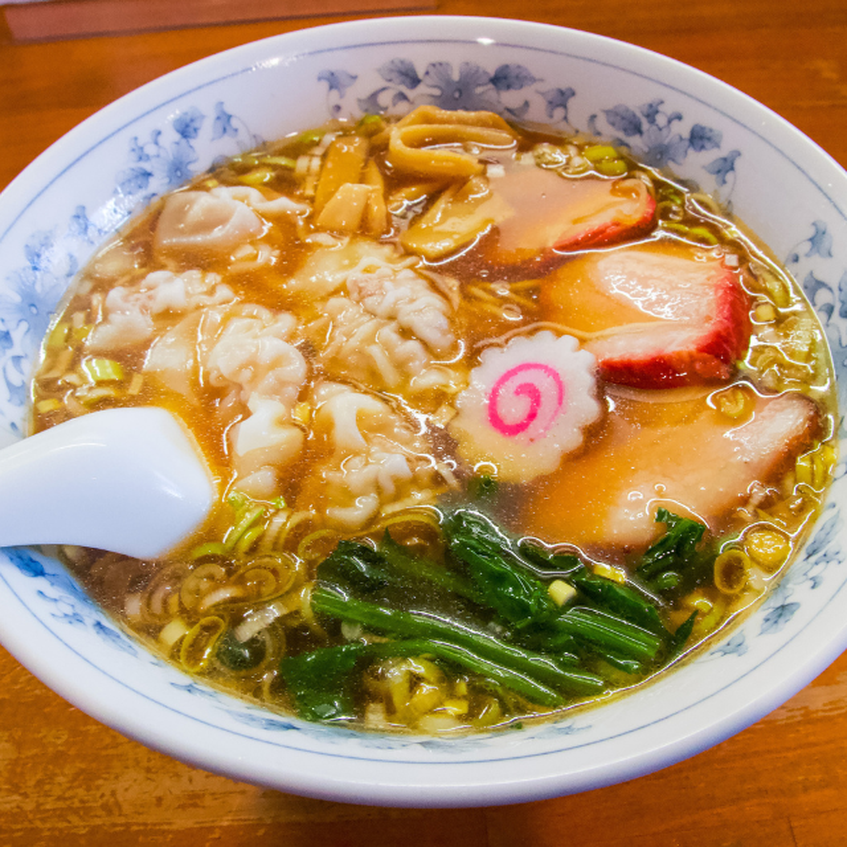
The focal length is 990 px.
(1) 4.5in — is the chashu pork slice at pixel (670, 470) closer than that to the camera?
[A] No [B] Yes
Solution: A
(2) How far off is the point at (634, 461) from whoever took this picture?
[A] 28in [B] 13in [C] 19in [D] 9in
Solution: D
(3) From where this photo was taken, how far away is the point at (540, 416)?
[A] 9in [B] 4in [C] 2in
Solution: A
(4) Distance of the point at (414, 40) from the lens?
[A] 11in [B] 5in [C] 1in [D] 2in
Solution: A
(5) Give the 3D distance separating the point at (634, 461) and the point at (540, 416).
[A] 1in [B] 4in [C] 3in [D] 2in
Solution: A
